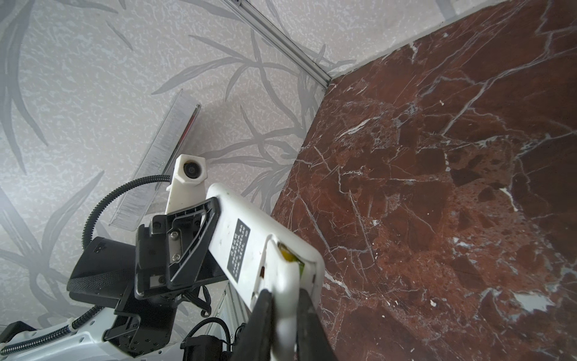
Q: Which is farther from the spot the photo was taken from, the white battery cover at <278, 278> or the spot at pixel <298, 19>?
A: the spot at pixel <298, 19>
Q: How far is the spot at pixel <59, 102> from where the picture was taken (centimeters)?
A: around 49.8 centimeters
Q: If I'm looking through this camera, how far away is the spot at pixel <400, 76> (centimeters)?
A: around 41.7 centimeters
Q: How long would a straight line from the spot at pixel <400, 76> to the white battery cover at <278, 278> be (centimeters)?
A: around 47.8 centimeters
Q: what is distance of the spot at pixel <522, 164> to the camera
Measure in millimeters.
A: around 214 millimeters
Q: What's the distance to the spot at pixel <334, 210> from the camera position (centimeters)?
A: around 42.5 centimeters
